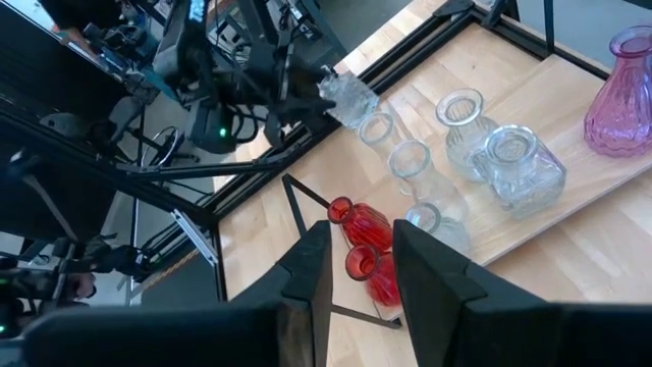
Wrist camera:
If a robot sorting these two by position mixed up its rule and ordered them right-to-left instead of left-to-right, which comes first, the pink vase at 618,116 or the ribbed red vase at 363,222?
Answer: The pink vase
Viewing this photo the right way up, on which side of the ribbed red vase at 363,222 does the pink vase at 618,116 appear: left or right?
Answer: Right
